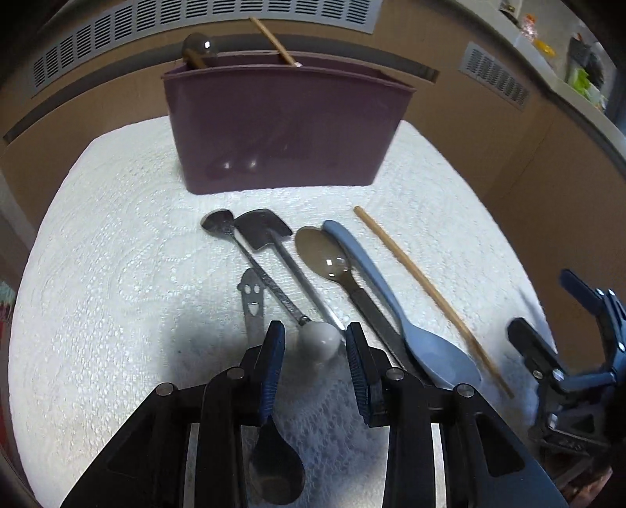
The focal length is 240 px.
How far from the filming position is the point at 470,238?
20.6cm

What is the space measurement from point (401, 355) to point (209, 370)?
11.0 cm

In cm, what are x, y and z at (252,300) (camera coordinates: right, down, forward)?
(-3.6, 2.1, 13.8)

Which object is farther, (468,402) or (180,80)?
(180,80)

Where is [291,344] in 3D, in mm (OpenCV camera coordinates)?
(-12, 44, 127)

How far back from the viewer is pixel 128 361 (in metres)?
0.100

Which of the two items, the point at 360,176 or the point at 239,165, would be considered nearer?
the point at 239,165

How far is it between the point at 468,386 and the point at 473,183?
0.722 meters

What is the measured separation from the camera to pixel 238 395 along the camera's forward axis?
64mm

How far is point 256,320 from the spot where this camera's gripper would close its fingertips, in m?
0.033

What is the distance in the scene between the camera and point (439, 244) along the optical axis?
191 millimetres

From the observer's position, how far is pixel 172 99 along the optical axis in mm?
106

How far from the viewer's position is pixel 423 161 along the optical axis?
27.6cm

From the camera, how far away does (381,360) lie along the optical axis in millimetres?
84

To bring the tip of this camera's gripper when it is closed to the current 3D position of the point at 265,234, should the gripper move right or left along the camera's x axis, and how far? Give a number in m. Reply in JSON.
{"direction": "left", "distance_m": 0.033}

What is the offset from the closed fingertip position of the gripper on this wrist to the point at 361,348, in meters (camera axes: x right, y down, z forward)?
(0.019, -0.002, -0.041)

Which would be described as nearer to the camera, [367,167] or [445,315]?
[445,315]

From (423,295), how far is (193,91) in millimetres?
206

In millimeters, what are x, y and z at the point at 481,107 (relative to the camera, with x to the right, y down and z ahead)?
(374, -351, 352)

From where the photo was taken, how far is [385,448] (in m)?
0.099

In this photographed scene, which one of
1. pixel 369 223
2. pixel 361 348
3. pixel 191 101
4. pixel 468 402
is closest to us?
pixel 468 402

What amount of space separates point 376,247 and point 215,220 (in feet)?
0.398

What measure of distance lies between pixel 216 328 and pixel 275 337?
48 mm

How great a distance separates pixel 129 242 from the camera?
0.142 metres

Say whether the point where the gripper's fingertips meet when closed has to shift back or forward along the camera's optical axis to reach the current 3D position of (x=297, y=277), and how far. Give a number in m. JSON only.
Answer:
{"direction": "forward", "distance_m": 0.020}

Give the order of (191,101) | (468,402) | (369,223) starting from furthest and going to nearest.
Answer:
(369,223) → (191,101) → (468,402)
